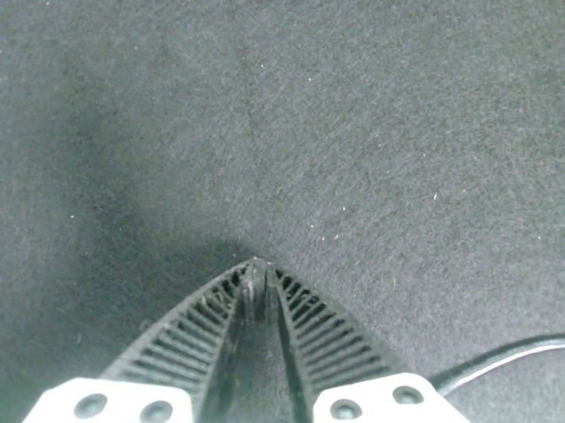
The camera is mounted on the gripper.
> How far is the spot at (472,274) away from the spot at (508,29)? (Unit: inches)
I get 3.7 inches.
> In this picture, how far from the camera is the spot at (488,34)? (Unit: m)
Looks like 0.153 metres.
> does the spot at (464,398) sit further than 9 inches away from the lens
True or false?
False
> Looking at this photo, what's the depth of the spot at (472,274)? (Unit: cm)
About 14.2 centimetres from the camera.
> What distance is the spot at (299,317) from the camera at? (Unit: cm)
Close to 10.2 centimetres.
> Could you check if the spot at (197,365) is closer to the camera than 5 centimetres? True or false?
False
